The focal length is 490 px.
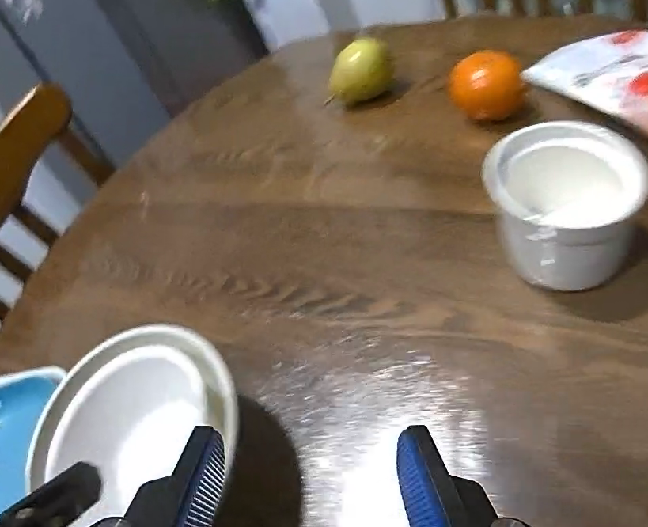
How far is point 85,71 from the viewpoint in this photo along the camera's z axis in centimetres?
117.8

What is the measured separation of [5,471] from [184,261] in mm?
228

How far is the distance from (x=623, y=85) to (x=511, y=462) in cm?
28.3

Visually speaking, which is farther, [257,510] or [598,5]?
[598,5]

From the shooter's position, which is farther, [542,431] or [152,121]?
[152,121]

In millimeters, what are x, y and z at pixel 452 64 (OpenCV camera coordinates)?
(130, -203, 455)

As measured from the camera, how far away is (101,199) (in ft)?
1.779

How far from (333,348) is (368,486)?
0.088 meters

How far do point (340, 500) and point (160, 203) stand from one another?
0.353 m

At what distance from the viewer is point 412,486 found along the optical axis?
10.1 centimetres

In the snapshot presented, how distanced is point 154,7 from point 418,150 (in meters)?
1.074

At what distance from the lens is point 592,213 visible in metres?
0.250

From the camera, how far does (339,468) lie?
23.4cm

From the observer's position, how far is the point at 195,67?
1277 millimetres

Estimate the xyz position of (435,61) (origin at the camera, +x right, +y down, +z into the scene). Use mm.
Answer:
(116, -212, 470)

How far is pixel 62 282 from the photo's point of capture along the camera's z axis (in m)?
0.455

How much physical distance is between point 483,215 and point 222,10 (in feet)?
4.268

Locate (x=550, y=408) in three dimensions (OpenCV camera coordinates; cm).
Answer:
(11.2, 6.9, 21.4)

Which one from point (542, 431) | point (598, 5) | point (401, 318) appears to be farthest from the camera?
point (598, 5)

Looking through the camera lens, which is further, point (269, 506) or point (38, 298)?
point (38, 298)

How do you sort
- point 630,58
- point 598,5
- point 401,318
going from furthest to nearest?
1. point 598,5
2. point 630,58
3. point 401,318

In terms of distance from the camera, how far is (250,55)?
1.456 m

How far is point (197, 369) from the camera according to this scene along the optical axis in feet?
0.754
